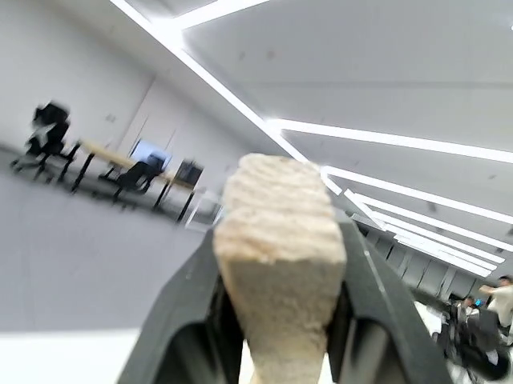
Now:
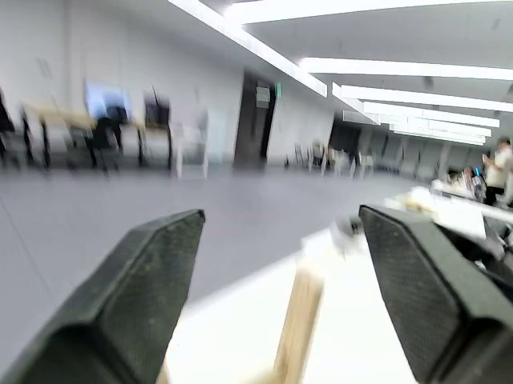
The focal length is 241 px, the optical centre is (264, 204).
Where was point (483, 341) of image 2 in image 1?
on the gripper
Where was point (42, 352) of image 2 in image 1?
on the gripper
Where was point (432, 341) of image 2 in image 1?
on the gripper
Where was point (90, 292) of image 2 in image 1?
on the gripper
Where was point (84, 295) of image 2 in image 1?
on the gripper
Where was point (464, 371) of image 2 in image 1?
on the gripper
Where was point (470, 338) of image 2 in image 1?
on the gripper
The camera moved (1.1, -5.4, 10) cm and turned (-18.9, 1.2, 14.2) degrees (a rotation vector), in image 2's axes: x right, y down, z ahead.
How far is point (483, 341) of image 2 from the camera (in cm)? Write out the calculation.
Match in image 1: it moves with the camera, so can't triangulate
Depth by eye ≈ 4.8 cm
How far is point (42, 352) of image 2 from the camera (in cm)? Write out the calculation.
Match in image 1: it moves with the camera, so can't triangulate
Depth by eye ≈ 4.3 cm
